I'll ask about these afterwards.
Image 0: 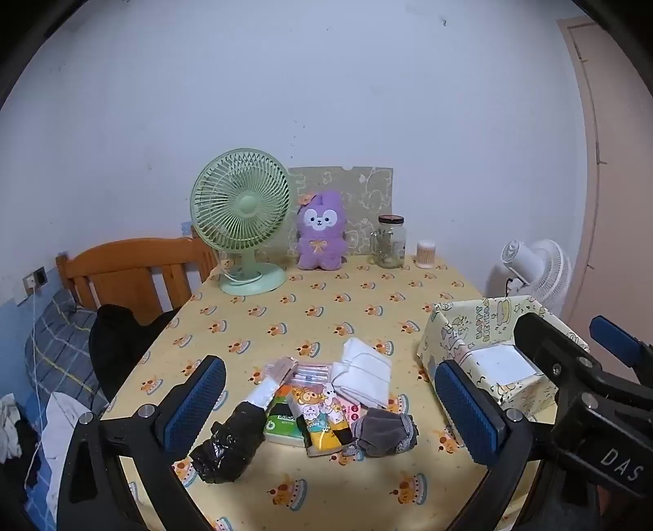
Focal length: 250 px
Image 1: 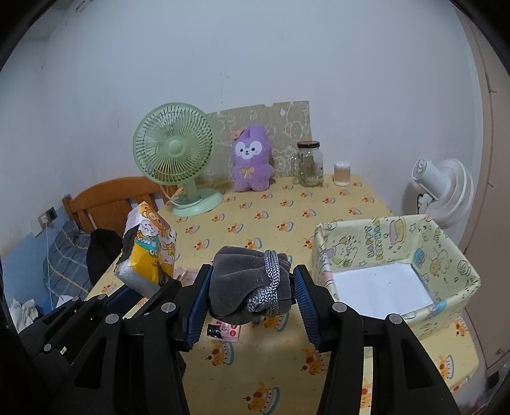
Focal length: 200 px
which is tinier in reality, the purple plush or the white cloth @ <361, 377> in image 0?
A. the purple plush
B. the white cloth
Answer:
B.
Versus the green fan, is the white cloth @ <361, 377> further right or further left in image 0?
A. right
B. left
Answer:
A.
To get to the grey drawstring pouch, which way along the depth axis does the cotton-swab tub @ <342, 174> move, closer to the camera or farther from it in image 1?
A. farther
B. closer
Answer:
B.
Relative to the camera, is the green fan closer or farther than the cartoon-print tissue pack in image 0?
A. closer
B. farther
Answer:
B.
